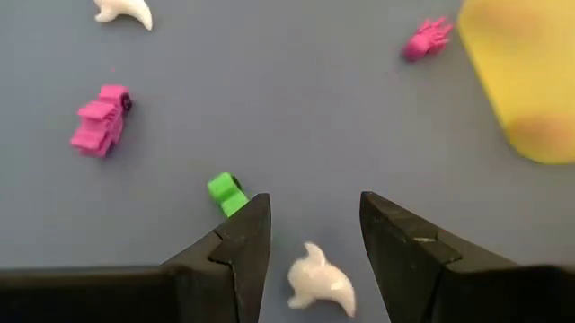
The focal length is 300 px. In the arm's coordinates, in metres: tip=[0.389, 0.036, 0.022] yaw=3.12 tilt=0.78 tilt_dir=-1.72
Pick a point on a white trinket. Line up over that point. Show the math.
White trinket: at (321, 282)
Where the gripper would land: (304, 224)
Error right in the picture ≈ 0.005 m
Error up in the picture ≈ -0.024 m
Picture right, in the arm's axes = (cos(yaw), sin(yaw)) = (cos(3.12), sin(3.12)) = (-1.000, 0.022)
Picture up, in the arm's axes = (-sin(yaw), cos(yaw)) = (-0.022, -1.000)
Move = error right × picture right + error up × picture up = 0.005 × (-1.000, 0.022) + (-0.024) × (-0.022, -1.000) = (-0.004, 0.024) m
Target = tip + move = (0.389, 0.036) + (-0.004, 0.024) = (0.385, 0.060) m
Length of the move = √((-0.004)² + 0.024²) = 0.024 m
Already lined up (within 0.02 m)? 0.024 ≥ 0.02, so no
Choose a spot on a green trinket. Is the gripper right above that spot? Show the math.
Green trinket: at (227, 194)
Where the gripper would land: (304, 224)
Error right in the picture ≈ -0.034 m
Error up in the picture ≈ 0.009 m
Picture right, in the arm's axes = (cos(yaw), sin(yaw)) = (cos(3.12), sin(3.12)) = (-1.000, 0.022)
Picture up, in the arm's axes = (-sin(yaw), cos(yaw)) = (-0.022, -1.000)
Move = error right × picture right + error up × picture up = -0.034 × (-1.000, 0.022) + 0.009 × (-0.022, -1.000) = (0.034, -0.010) m
Target = tip + move = (0.389, 0.036) + (0.034, -0.010) = (0.423, 0.026) m
Length of the move = √(0.034² + (-0.010)²) = 0.035 m
Lined up (within 0.02 m)? 0.035 ≥ 0.02, so no
